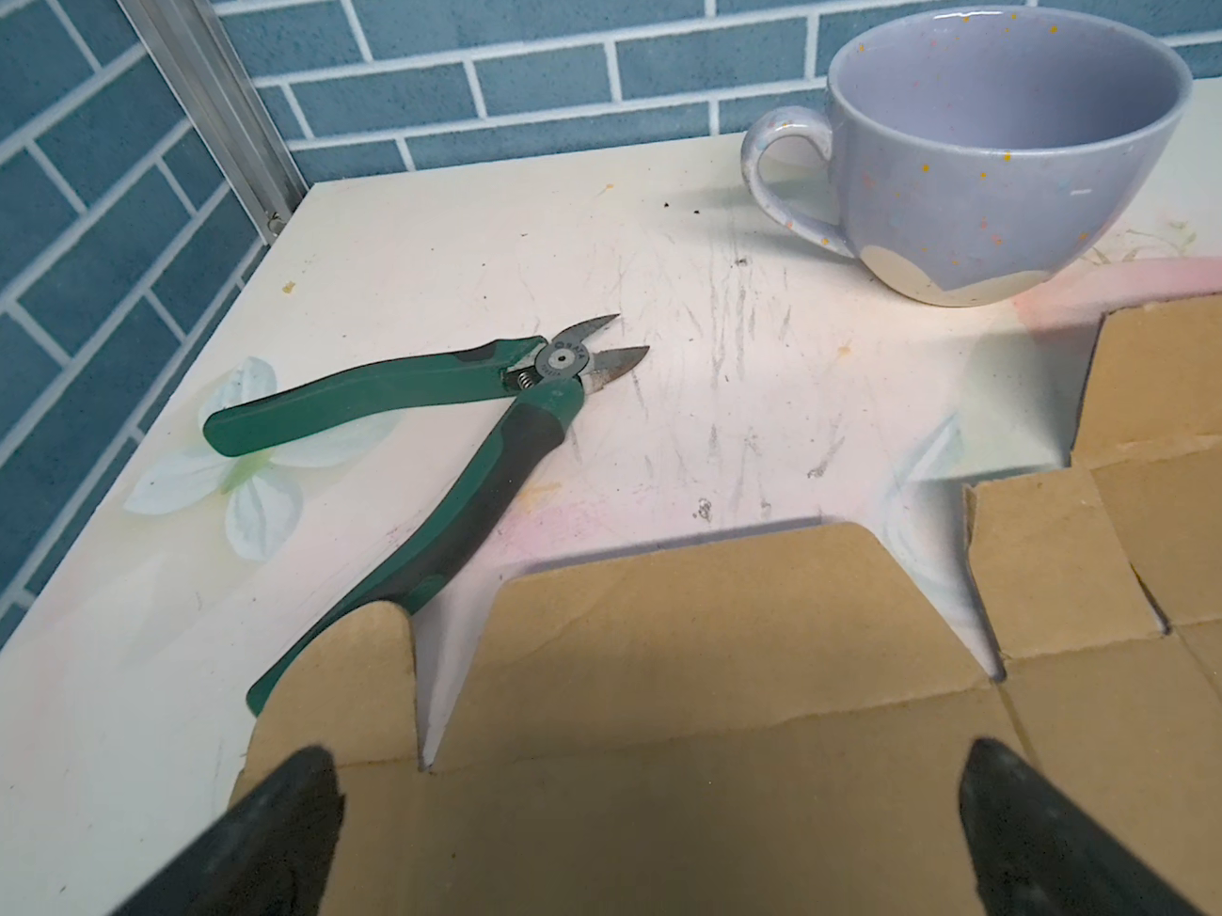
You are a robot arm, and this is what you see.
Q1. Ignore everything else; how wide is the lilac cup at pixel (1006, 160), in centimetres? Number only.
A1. 11.8

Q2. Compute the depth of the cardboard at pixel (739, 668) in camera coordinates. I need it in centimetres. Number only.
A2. 18.2

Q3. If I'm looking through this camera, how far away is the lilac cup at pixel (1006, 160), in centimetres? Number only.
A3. 20.0

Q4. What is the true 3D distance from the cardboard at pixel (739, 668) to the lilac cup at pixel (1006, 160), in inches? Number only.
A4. 6.6

